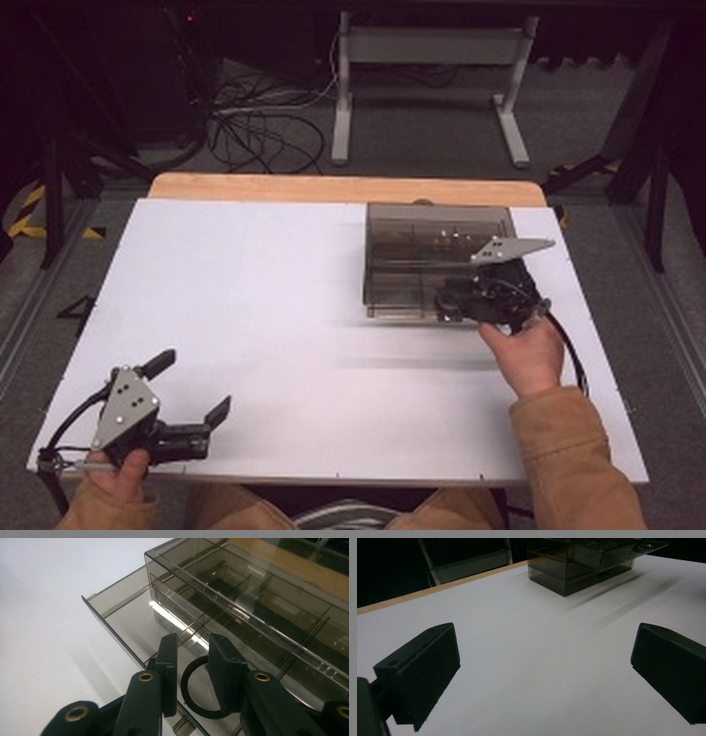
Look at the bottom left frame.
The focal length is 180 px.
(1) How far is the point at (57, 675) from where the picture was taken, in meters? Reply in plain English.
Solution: Depth: 0.212 m.
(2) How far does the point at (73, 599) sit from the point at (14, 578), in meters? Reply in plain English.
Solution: Straight line: 0.135 m.
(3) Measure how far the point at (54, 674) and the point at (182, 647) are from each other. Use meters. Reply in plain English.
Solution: Around 0.158 m.
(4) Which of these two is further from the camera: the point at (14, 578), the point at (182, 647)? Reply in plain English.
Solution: The point at (14, 578) is the farther one.
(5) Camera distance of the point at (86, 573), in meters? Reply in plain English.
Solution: Looks like 0.319 m.
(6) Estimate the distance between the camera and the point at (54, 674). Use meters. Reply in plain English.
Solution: Close to 0.212 m.
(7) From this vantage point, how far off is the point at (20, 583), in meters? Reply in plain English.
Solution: The point at (20, 583) sits about 0.306 m away.
